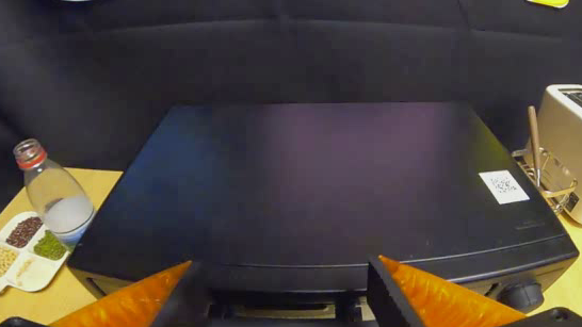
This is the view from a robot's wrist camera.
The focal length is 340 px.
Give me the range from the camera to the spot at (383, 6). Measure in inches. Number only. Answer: 18.4
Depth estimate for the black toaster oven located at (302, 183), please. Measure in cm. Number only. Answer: 23.9
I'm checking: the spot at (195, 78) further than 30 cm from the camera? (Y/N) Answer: Y.
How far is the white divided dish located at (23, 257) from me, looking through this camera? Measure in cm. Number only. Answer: 35.1
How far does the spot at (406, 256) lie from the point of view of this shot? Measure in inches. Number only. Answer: 7.0
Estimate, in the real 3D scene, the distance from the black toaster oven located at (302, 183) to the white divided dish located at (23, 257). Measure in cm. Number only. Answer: 42.0
